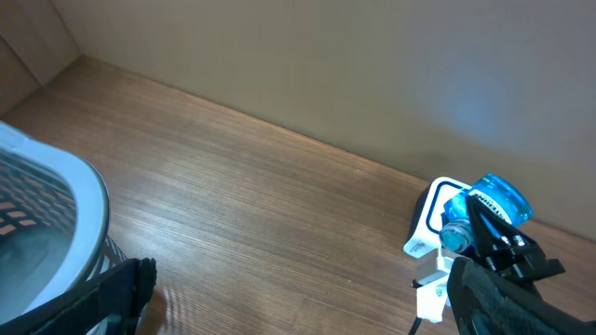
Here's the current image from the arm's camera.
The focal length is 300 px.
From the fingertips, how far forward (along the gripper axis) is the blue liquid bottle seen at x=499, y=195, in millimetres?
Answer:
252 mm
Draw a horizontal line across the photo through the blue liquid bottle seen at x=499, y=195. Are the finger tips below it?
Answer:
yes
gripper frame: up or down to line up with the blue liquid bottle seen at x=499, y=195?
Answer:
down
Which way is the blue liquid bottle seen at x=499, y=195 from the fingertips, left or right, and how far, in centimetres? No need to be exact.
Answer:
25 cm right
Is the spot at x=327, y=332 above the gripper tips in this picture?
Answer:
no
